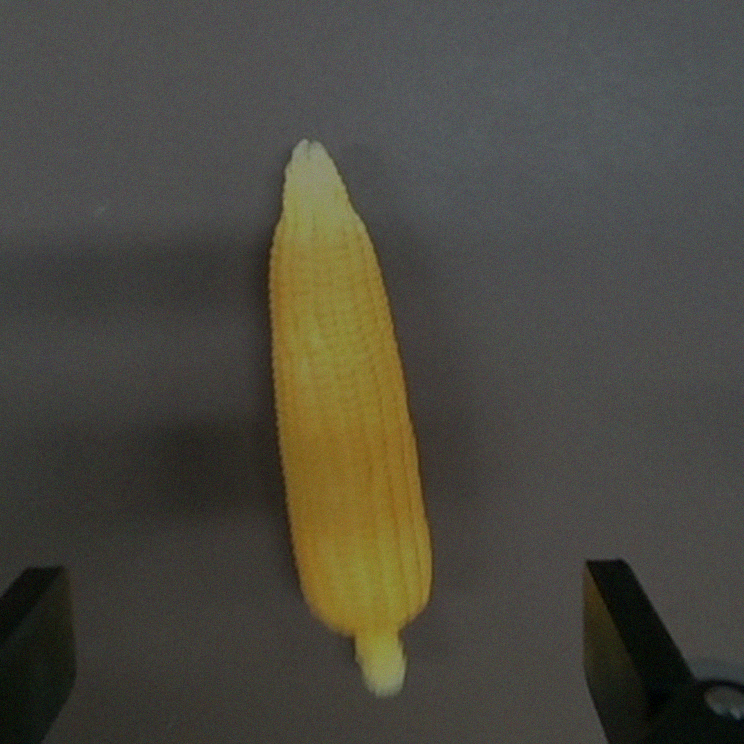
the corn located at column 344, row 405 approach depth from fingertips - 0.13 m
